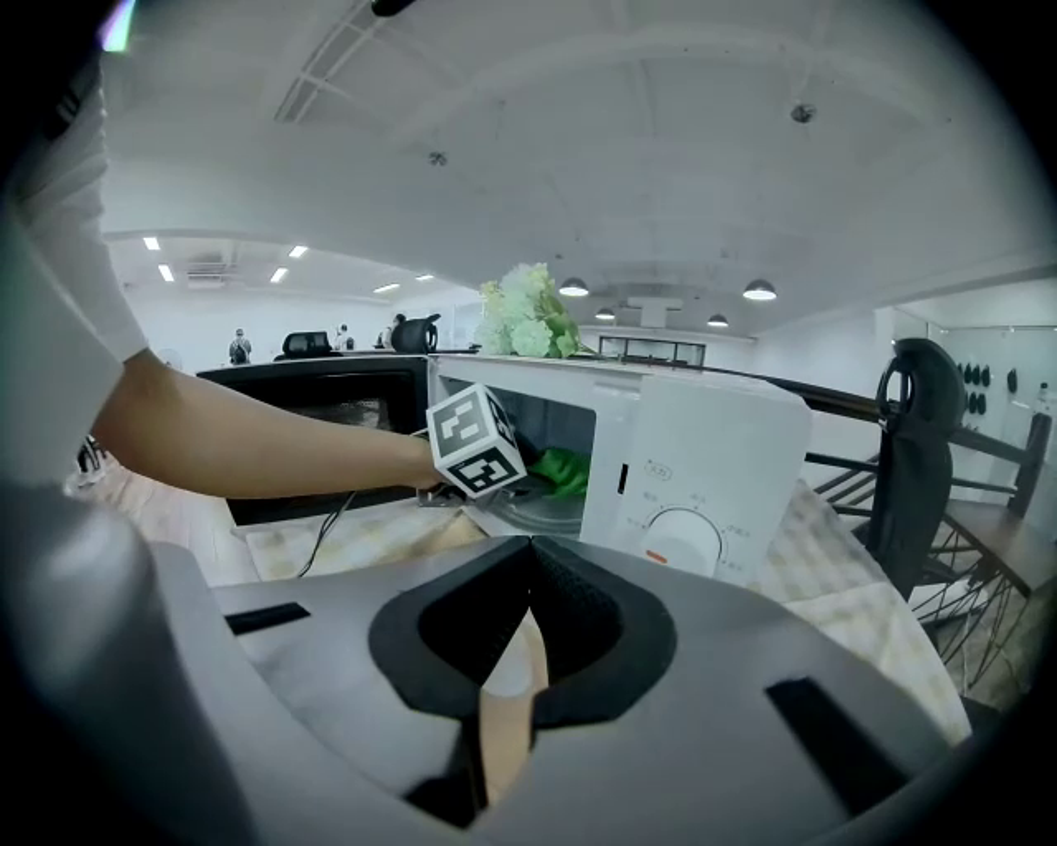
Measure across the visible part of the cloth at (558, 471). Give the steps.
Actual span ≈ 6.9 cm
Edges: (555, 495), (562, 449)
Span in the image = √((562 - 555)² + (495 - 449)²) = 47 px
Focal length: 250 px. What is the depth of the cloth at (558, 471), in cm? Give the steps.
Distance = focal length · actual span / span in the image = 250 · 6.9 / 47 = 36.7 cm
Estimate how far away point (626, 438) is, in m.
0.164
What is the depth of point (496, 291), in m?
0.293
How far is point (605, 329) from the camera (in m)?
7.671
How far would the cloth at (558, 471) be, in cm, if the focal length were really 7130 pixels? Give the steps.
Distance = focal length · actual span / span in the image = 7130 · 6.9 / 47 = 1046.7 cm
